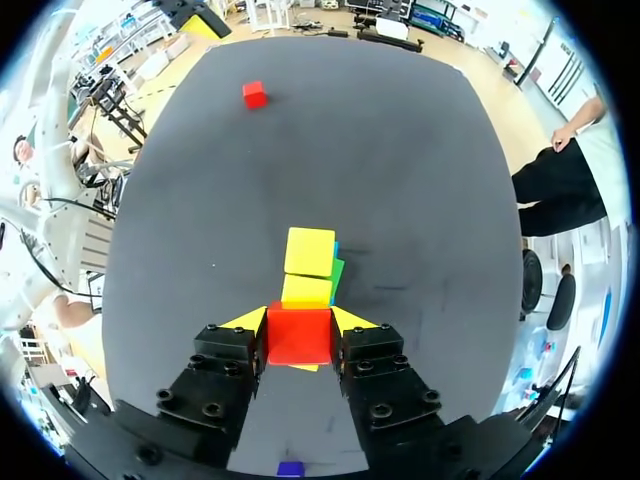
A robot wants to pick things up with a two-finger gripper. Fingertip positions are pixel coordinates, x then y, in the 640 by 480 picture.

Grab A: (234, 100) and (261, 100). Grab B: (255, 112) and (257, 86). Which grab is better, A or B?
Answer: B

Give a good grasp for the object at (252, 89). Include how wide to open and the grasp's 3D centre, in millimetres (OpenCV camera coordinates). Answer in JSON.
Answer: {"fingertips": [[240, 102], [272, 95]], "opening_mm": 52, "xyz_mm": [-77, -209, 275]}

